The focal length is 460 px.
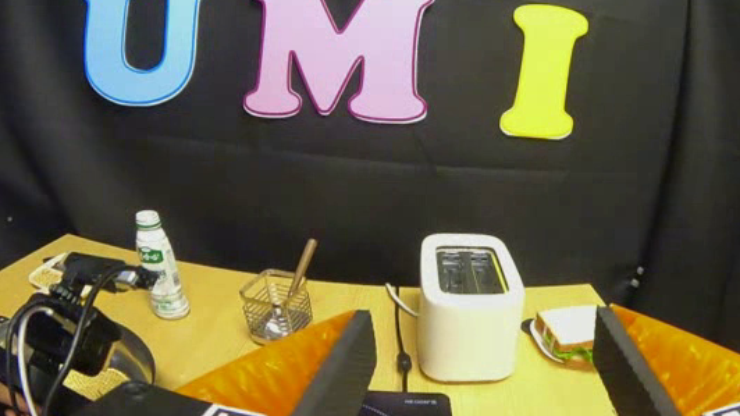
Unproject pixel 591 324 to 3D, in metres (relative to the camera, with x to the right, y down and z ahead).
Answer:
(0.299, 0.205, 0.567)

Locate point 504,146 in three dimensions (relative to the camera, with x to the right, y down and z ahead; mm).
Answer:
(281, -144, 902)

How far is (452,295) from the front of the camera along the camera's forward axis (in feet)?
1.672

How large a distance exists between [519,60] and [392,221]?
1.552ft

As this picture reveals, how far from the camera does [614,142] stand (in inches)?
34.99

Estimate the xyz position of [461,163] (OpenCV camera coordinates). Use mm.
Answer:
(190, -105, 916)

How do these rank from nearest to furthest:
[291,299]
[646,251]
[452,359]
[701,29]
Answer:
[452,359], [291,299], [701,29], [646,251]

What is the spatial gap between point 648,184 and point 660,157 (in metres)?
0.079

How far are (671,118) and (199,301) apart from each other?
3.629ft

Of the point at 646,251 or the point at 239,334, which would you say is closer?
the point at 239,334

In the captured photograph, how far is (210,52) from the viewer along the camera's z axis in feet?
2.751

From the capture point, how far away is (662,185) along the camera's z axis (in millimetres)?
931

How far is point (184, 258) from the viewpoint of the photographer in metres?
0.988

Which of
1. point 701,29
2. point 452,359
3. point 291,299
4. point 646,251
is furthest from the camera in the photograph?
point 646,251

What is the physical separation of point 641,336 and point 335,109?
2.735ft

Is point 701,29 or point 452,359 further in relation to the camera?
point 701,29

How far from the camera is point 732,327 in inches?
28.22

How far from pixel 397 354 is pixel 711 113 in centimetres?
87.3

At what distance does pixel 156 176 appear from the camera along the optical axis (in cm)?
92.4

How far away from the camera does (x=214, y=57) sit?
0.843 m

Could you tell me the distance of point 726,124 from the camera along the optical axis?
73.3cm

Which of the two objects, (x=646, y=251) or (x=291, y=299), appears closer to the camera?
(x=291, y=299)

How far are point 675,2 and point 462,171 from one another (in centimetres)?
70.2
